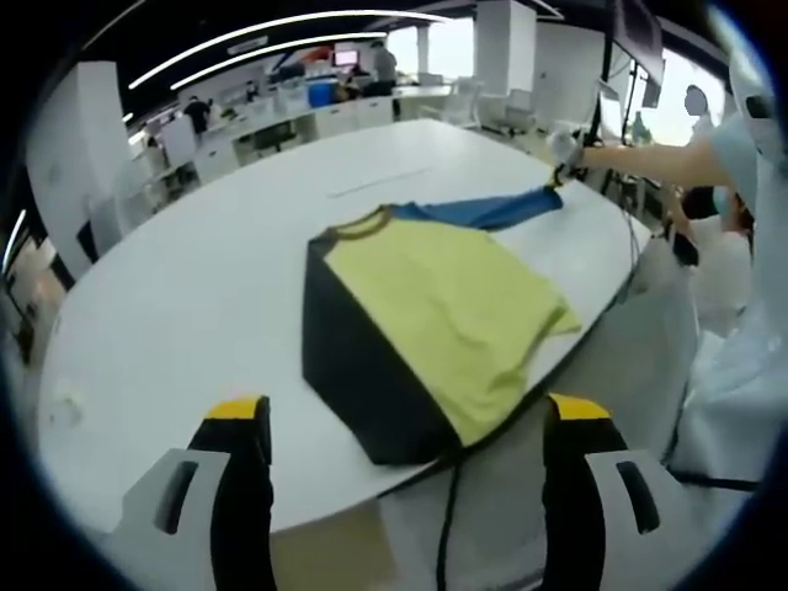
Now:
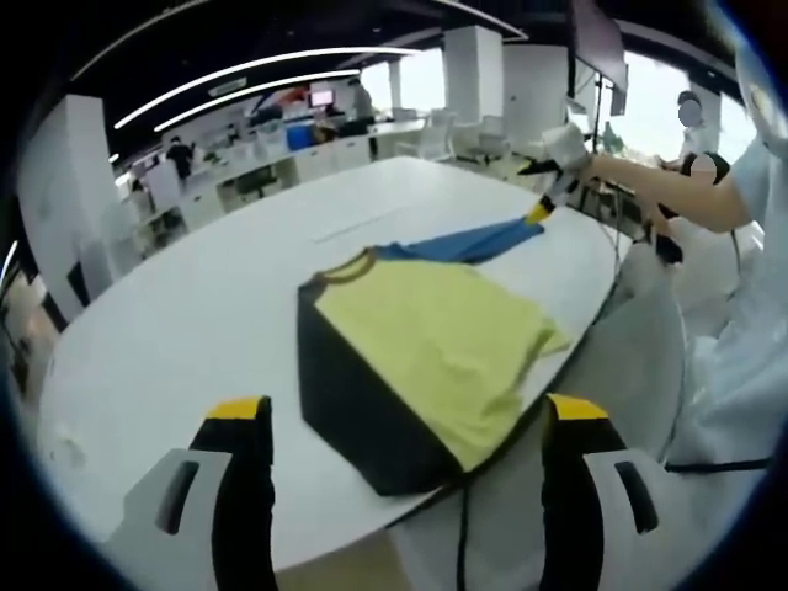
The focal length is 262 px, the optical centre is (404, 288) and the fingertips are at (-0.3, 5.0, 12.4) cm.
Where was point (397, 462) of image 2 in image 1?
[395, 431]
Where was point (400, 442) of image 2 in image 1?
[401, 409]
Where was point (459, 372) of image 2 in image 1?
[469, 342]
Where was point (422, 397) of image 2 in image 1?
[429, 363]
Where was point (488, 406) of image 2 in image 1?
[494, 381]
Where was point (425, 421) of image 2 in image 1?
[429, 390]
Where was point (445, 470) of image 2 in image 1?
[445, 442]
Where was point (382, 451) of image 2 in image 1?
[381, 417]
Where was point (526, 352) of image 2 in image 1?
[537, 329]
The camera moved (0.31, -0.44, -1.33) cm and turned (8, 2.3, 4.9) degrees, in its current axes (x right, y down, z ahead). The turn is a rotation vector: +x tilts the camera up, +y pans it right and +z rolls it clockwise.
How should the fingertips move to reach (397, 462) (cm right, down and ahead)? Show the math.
Same point in image 1: (395, 431)
Lens distortion: too large to triangulate
Depth ≈ 22.6 cm
Right of the camera ≈ -0.7 cm
Down from the camera ≈ 17.8 cm
Offset = (right, down, depth) − fingertips = (-0.7, 17.8, 22.6) − (-0.3, 5.0, 12.4) = (-0.4, 12.8, 10.2) cm
Would closing now pinch that exact spot? no
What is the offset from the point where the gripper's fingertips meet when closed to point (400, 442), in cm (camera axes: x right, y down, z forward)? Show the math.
Same point in image 1: (401, 409)
Lens distortion: too large to triangulate
Depth ≈ 24.3 cm
Right of the camera ≈ -0.4 cm
Down from the camera ≈ 16.3 cm
Offset = (right, down, depth) − fingertips = (-0.4, 16.3, 24.3) − (-0.3, 5.0, 12.4) = (-0.1, 11.3, 11.9) cm
Would closing now pinch that exact spot? no
